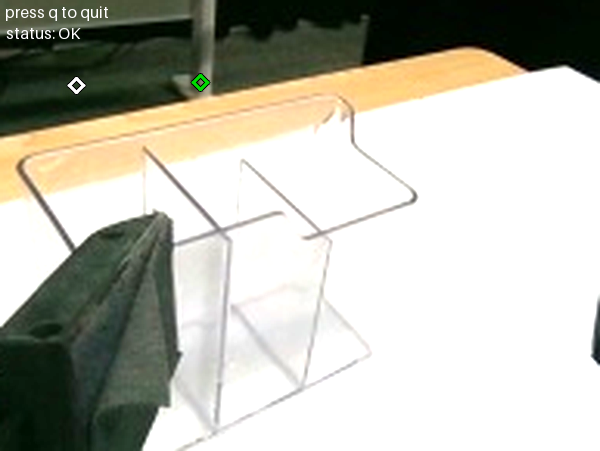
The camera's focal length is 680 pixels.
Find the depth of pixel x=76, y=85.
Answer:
About 192.4 centimetres from the camera.
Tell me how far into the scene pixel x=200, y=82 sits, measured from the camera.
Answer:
I'd say 186.3 centimetres.
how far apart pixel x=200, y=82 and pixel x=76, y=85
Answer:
roughly 36.4 centimetres
